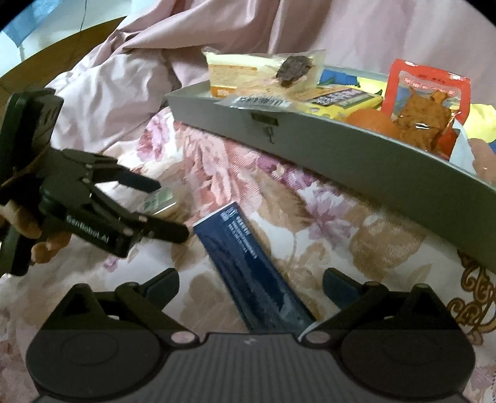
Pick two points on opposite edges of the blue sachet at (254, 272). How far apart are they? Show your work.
True span ≈ 3.7 cm
Edge pixels: (228, 291), (271, 262)
Apparent span = √((271 - 228)² + (291 - 262)²) = 52 px
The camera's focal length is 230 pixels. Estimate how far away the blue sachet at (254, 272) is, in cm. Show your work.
Depth = focal length × true span / apparent span = 230 × 3.7 / 52 = 16.4 cm
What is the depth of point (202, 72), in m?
0.389
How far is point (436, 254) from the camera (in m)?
0.093
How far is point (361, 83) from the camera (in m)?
0.279
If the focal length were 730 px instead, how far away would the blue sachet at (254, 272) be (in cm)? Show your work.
Depth = focal length × true span / apparent span = 730 × 3.7 / 52 = 51.9 cm
